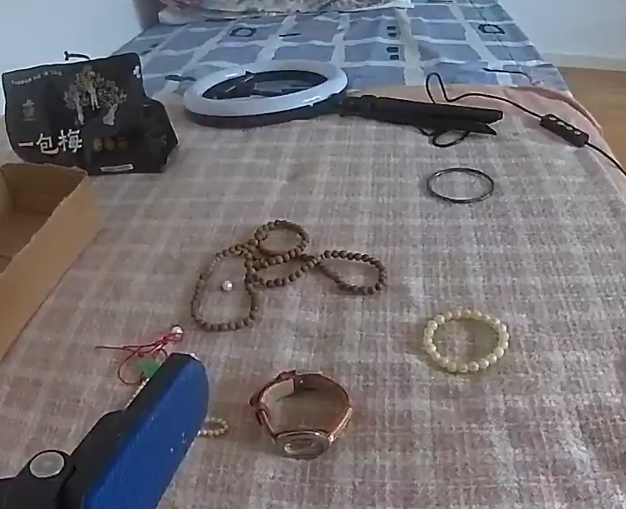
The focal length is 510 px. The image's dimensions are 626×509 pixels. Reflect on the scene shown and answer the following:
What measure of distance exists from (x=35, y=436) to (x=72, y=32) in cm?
97.5

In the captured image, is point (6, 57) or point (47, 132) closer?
point (47, 132)

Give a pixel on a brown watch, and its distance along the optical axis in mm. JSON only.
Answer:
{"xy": [303, 414], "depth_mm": 332}

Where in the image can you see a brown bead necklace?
(278,271)

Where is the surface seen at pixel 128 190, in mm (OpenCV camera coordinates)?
(-221, -71, 578)

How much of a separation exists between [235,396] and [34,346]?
19.8 centimetres

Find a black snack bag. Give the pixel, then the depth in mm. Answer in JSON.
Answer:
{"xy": [86, 122], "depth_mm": 587}

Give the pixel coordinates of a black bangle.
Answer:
(460, 183)

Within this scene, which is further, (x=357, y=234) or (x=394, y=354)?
(x=357, y=234)

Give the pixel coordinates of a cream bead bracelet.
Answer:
[464,339]

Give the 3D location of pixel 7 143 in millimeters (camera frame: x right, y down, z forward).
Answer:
(-520, -166, 735)

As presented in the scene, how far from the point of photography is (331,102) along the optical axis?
68.9 cm

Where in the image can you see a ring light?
[266, 93]

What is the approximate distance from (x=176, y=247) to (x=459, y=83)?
1.755ft

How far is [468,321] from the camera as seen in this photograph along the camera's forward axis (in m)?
0.374

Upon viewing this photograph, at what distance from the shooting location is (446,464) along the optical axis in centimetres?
28.8

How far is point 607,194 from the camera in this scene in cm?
47.0

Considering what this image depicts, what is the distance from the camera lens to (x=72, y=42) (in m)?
1.008

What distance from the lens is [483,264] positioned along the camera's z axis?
0.419 meters

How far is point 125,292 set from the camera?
44.0 cm

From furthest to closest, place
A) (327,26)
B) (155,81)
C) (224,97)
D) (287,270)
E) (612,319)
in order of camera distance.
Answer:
(327,26)
(155,81)
(224,97)
(287,270)
(612,319)

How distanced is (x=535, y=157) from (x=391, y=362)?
0.333 m

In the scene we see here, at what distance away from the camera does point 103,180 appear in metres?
0.607
